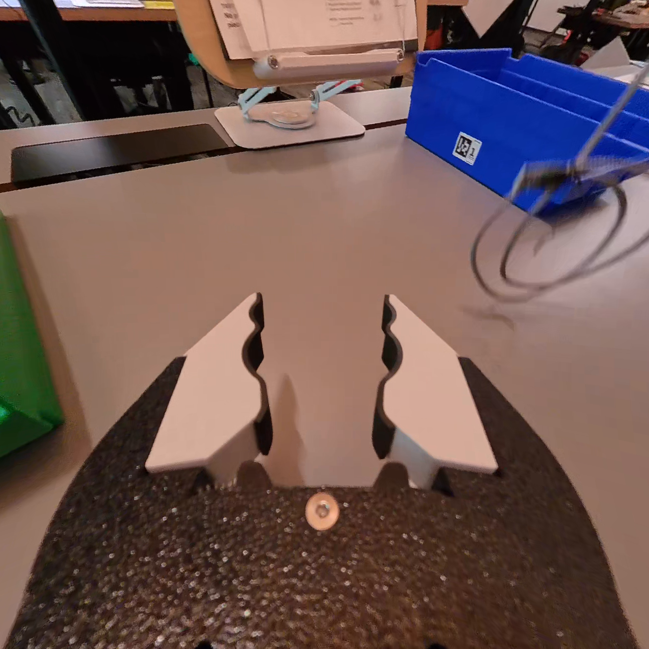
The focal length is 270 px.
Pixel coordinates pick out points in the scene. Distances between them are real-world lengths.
Measured point to point, the spot at 501,226 and the spot at 403,363 are 34cm apart.
Between the spot at 512,357 and the spot at 300,247, the one closer to the camera is the spot at 512,357.
The spot at 403,363 sits 9cm from the camera.
The camera's distance to the spot at 301,227 comes out to 30cm.
The camera's distance to the spot at 501,226 comes out to 33cm.
The camera is separated from the spot at 423,446 by 6cm.
